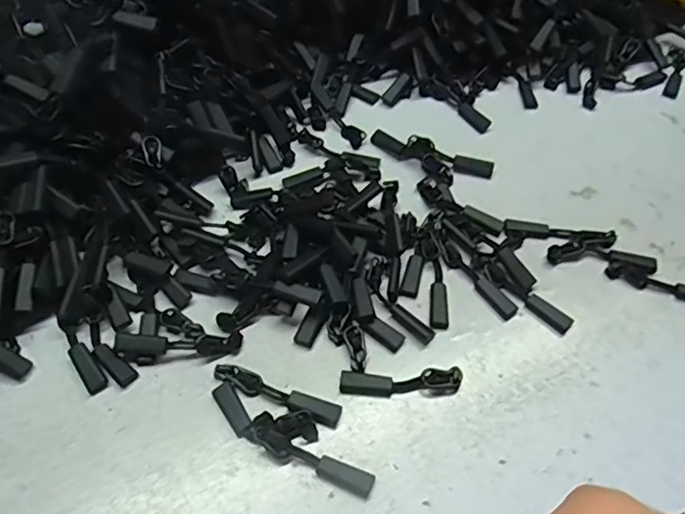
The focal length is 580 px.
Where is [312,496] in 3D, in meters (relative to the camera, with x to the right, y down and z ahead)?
(-0.012, 0.098, 0.234)

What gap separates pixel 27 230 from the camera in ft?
0.90

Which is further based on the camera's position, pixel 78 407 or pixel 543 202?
pixel 543 202

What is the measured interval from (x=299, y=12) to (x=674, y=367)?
28.0cm

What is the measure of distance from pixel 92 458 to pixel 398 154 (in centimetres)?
22.8

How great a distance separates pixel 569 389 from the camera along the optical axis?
26.5cm

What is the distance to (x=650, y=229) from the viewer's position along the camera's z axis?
32.1 centimetres

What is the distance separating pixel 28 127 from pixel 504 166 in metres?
0.26

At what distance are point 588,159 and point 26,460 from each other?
338mm

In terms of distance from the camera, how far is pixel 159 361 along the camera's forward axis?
0.871 feet

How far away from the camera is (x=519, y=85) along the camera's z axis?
0.39m

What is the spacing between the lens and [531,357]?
0.27 meters

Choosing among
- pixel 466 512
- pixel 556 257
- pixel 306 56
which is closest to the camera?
pixel 466 512

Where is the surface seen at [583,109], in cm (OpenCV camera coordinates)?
(15.9, -9.7, 38.0)

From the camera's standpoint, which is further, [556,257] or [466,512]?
[556,257]

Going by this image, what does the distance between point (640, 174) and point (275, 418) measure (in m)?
0.26

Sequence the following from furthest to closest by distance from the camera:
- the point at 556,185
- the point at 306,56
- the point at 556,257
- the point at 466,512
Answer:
the point at 306,56, the point at 556,185, the point at 556,257, the point at 466,512

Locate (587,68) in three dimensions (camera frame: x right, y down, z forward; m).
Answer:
(0.171, -0.131, 0.400)

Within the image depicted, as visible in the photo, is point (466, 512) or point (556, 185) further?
point (556, 185)

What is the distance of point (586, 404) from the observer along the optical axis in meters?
0.26

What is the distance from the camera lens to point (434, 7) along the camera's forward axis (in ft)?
1.22

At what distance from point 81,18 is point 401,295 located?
0.21m

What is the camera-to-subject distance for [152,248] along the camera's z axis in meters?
0.30
